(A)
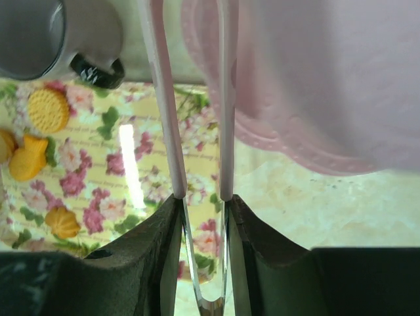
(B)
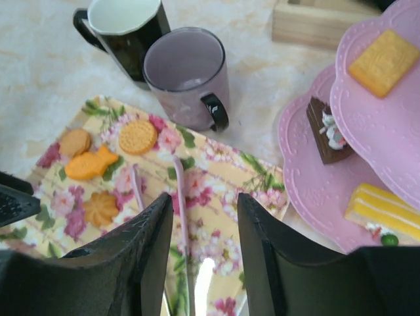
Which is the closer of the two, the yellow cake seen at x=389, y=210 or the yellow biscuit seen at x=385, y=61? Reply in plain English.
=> Between the yellow cake seen at x=389, y=210 and the yellow biscuit seen at x=385, y=61, the one that comes first in depth is the yellow biscuit.
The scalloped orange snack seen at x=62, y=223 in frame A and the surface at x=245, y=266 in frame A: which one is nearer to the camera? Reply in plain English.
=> Out of the scalloped orange snack seen at x=62, y=223 in frame A and the surface at x=245, y=266 in frame A, closest to the camera is the surface at x=245, y=266 in frame A.
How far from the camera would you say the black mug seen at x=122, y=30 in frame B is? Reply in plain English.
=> From the lens, the black mug seen at x=122, y=30 in frame B is about 29.0 centimeters away.
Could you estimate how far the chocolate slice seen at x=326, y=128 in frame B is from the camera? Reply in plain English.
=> From the lens, the chocolate slice seen at x=326, y=128 in frame B is about 28.7 centimeters away.
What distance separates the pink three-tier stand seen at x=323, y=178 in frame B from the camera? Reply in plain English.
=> The camera sees the pink three-tier stand seen at x=323, y=178 in frame B at a depth of 30.2 centimeters.
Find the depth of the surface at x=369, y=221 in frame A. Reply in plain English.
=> The surface at x=369, y=221 in frame A appears at a camera distance of 27.2 centimeters.
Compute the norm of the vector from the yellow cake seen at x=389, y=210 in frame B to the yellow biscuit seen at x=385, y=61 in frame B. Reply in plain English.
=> Taking depth into account, the yellow cake seen at x=389, y=210 in frame B and the yellow biscuit seen at x=385, y=61 in frame B are 13.1 centimeters apart.
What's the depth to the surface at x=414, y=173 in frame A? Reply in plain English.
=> The surface at x=414, y=173 in frame A has a depth from the camera of 25.1 centimeters.
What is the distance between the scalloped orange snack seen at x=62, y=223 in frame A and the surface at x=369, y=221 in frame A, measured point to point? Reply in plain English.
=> The distance from the scalloped orange snack seen at x=62, y=223 in frame A to the surface at x=369, y=221 in frame A is 34.0 centimeters.
